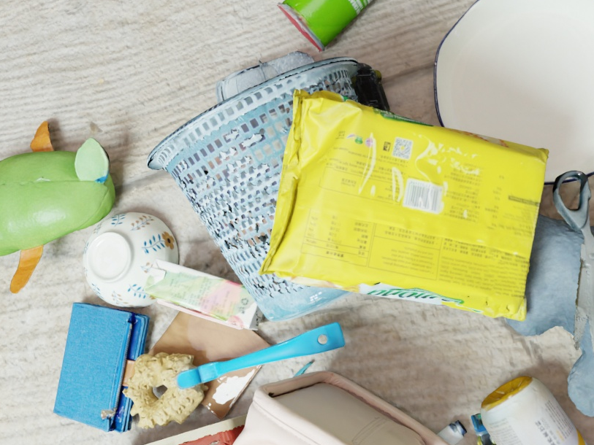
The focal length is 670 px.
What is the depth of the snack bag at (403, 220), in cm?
55.1
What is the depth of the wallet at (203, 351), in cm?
74.3
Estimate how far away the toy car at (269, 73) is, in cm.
75.7
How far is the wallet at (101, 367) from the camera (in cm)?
76.8
